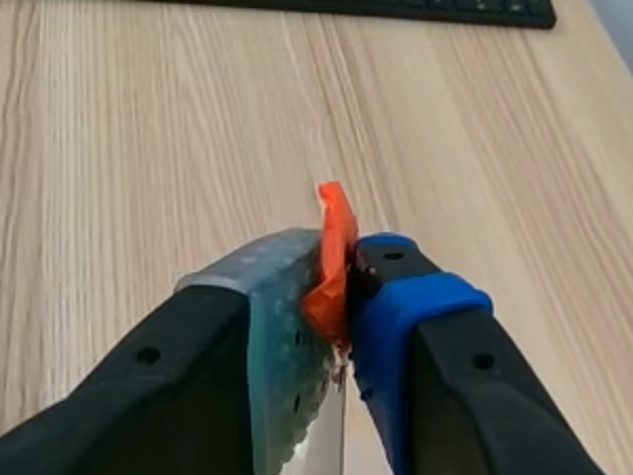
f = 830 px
The scene depth at the point at (336,159) is forty-eight centimetres.
The scene depth at the point at (58,140) is forty-five centimetres.
The scene depth at the point at (518,433) is eight centimetres.
The scene depth at the point at (511,277) is forty-four centimetres.
